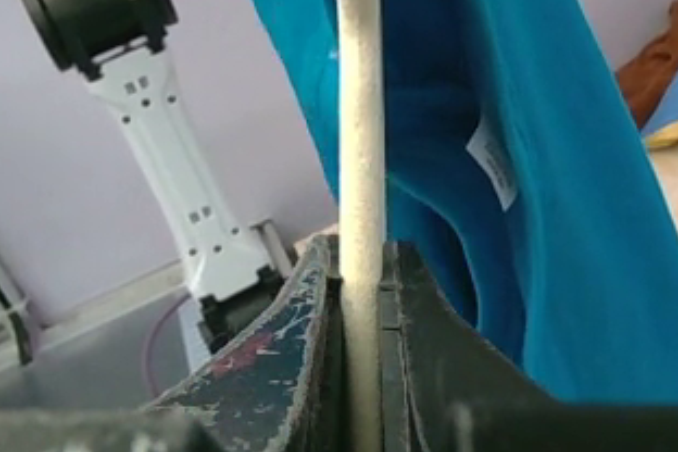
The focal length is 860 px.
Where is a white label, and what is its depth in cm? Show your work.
Position in the image: (487, 151)
Edge pixels: (476, 133), (515, 198)
Apparent span = sqrt((515 - 476)**2 + (198 - 133)**2) = 76 px
Real span ~ 1.7 cm
Distance = focal length * real span / apparent span = 860 * 1.7 / 76 = 19.2 cm
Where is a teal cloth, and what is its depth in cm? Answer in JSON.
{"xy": [526, 194], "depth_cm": 18.2}
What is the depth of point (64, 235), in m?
0.937
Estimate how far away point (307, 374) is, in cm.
8.5
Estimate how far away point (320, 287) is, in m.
0.113
